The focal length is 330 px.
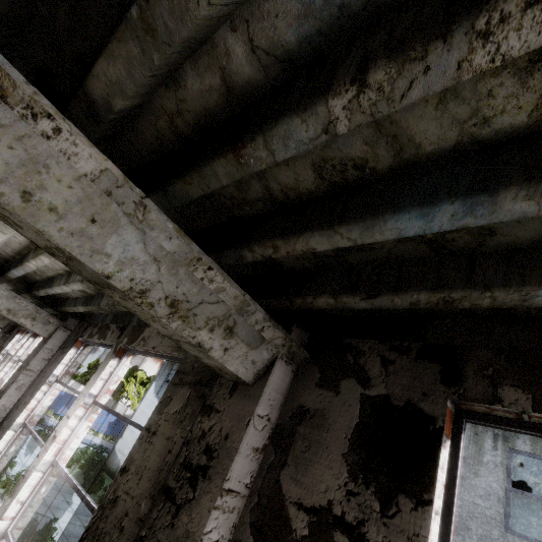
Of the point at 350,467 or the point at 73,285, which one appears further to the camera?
the point at 73,285

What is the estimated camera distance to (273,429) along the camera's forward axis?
7.24 ft

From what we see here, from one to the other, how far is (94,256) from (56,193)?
0.32 meters

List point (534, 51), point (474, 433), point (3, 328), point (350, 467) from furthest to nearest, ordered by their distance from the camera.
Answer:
1. point (3, 328)
2. point (474, 433)
3. point (350, 467)
4. point (534, 51)

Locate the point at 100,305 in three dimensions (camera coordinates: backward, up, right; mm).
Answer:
(-4716, -517, -2506)

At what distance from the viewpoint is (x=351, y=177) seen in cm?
147

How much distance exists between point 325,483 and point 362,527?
28 centimetres

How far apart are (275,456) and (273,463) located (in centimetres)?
4

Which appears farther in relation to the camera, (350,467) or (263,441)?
(263,441)

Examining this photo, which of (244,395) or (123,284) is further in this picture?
(244,395)

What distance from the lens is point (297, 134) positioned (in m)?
1.21

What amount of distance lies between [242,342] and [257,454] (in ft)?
2.42

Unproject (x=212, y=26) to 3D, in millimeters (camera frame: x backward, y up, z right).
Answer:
(-1150, 835, -203)

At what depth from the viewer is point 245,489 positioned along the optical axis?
1988mm

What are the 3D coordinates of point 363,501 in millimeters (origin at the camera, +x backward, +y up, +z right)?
(-1616, -1178, 470)

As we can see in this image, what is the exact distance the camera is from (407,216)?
4.28ft

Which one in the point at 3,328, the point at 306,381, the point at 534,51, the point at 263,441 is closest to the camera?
the point at 534,51

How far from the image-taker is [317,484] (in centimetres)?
180

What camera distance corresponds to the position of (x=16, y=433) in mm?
5169

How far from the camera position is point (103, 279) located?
5.41ft

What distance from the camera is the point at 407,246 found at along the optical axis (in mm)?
1657

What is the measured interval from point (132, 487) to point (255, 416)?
146cm

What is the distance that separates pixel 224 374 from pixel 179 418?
923 mm
